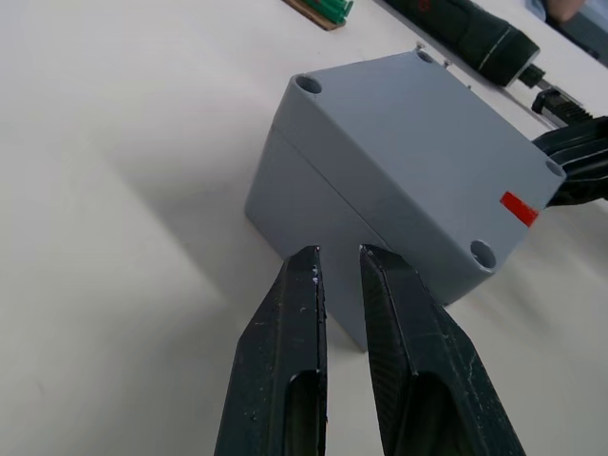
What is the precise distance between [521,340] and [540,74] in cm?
24.3

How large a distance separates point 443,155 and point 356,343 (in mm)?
63

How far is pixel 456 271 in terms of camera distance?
8.9cm

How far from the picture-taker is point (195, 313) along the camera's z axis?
4.37 inches

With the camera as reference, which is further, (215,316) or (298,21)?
(298,21)

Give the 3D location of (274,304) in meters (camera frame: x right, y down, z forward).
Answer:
(-0.006, 0.015, 0.075)

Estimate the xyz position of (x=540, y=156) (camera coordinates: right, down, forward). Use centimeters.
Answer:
(8.0, -2.4, 12.7)

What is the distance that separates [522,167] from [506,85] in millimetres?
234

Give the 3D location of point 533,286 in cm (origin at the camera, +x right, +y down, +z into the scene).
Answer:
(10.9, 2.9, 17.9)

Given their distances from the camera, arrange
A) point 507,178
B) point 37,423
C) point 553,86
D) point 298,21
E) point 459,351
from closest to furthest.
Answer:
1. point 459,351
2. point 37,423
3. point 507,178
4. point 298,21
5. point 553,86

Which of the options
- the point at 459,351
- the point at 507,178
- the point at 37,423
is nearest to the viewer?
the point at 459,351

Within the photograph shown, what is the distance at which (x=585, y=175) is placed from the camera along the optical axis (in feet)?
0.503

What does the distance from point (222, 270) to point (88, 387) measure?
48 mm

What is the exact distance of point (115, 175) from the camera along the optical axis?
0.419 feet

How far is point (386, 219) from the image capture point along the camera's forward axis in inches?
3.80

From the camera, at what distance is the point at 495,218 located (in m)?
0.098

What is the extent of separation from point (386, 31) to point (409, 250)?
25.3 centimetres

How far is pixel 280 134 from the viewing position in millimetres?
109

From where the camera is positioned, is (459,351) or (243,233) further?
(243,233)

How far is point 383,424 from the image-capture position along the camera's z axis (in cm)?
7.0

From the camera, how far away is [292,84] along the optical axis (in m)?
0.099

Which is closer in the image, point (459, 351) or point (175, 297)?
point (459, 351)

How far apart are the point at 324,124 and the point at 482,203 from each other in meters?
0.046
